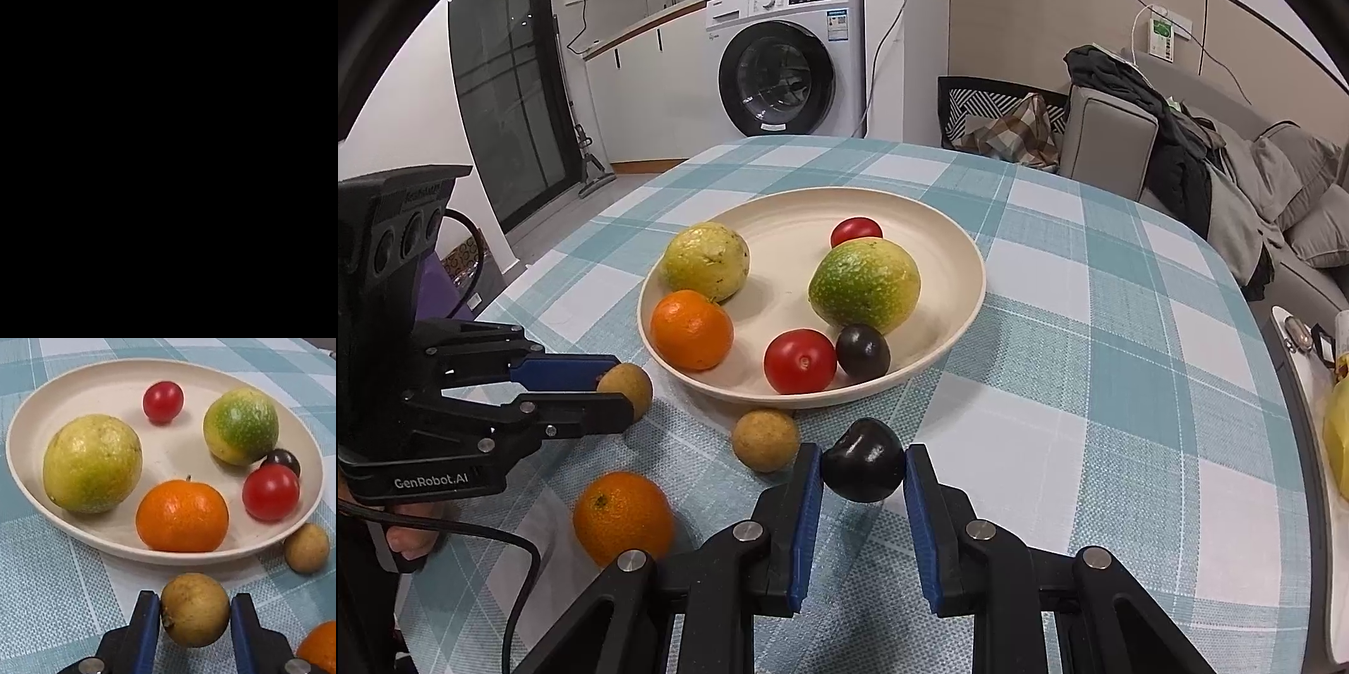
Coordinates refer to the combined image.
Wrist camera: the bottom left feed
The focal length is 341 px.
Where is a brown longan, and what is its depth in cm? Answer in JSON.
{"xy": [196, 610], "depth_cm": 11.4}
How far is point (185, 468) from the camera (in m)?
0.21
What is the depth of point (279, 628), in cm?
15.2
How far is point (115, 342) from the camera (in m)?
0.35
